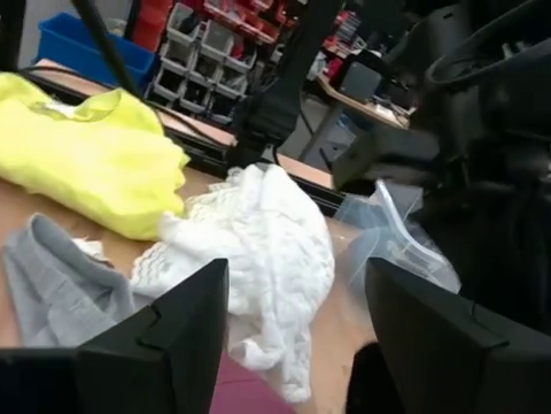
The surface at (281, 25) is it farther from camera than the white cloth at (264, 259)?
yes

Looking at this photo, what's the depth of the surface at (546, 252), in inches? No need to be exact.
It's roughly 8 inches from the lens.

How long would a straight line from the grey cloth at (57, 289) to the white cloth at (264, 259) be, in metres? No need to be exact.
Straight line: 0.18 metres.

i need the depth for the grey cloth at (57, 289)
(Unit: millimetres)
Estimated at 283 millimetres.

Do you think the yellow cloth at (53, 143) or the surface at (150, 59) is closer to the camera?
The yellow cloth at (53, 143), by the look of it.

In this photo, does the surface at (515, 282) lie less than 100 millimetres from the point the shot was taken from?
no

